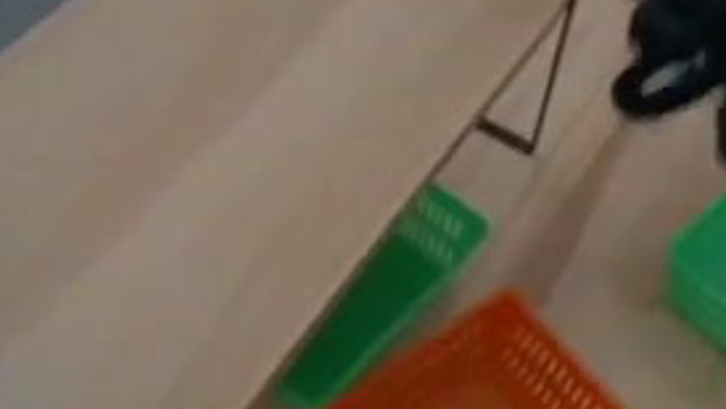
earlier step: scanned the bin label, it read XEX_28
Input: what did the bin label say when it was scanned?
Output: XEX_28
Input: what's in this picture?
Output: a blurry, tilted view of a pale wooden surface with colourful plastic baskets beside it and something black in the top corner.
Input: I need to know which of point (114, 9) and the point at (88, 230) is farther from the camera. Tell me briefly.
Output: Point (114, 9), I'd say.
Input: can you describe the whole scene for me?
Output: a big pale wooden board or tabletop fills the left side, with a thin dark metal bracket or leg by its edge. past the edge there's an orange-red plastic basket with slots at the bottom and green plastic containers on either side of it. a black object pokes in at the top right, and the whole shot is tilted and a bit blurry.
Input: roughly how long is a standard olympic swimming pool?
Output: an olympic pool is 50 metres long.
